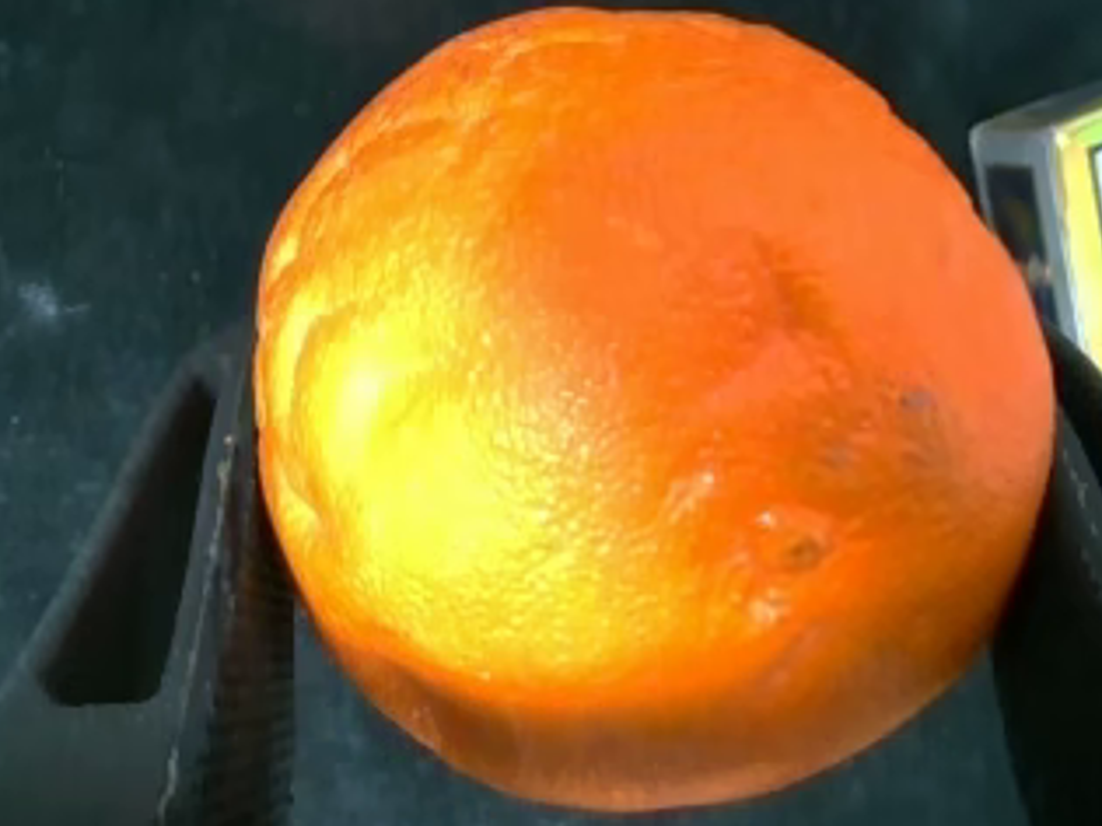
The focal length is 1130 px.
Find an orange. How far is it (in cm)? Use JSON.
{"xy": [659, 372], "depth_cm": 7.7}
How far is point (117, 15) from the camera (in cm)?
12.8
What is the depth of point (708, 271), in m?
0.078
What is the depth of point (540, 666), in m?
0.082
